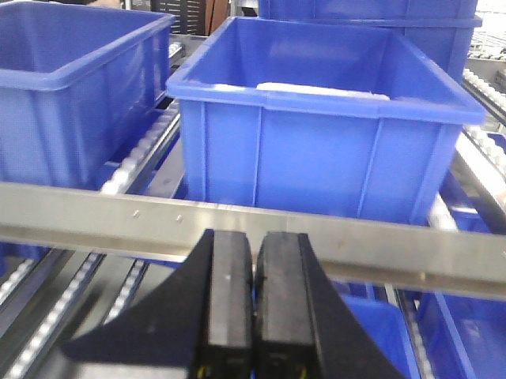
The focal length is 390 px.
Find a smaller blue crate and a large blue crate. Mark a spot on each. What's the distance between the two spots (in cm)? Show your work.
Smaller blue crate: pixel (464, 328), depth ≈ 93.8 cm
Large blue crate: pixel (352, 155), depth ≈ 46.0 cm
Difference in the image plane ≈ 55.9 cm
Depth difference = 93.8 − 46.0 = 47.8 cm
Total distance = √(difference in the image plane² + depth difference²) = √(55.9² + 47.8²) = 73.6 cm
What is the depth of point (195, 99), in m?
0.43
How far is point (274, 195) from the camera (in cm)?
50.4
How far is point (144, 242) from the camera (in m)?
0.52
